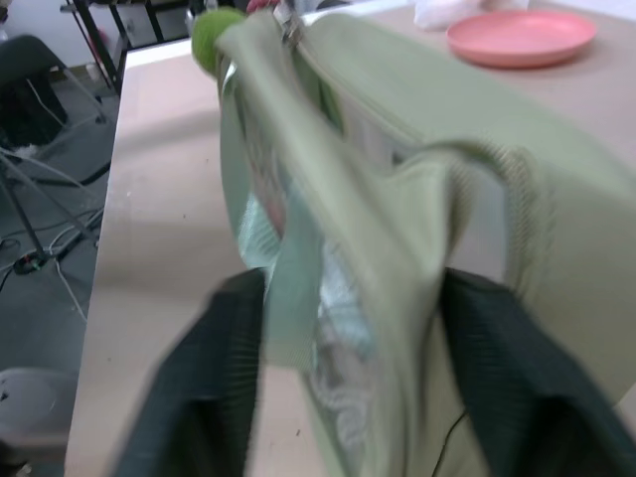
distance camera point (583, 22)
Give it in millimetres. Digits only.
542
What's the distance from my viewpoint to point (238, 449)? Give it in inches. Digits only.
3
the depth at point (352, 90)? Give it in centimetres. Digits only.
14
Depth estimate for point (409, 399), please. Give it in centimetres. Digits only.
9
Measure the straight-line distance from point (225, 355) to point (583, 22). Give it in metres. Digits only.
0.70
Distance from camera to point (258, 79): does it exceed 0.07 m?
Yes.
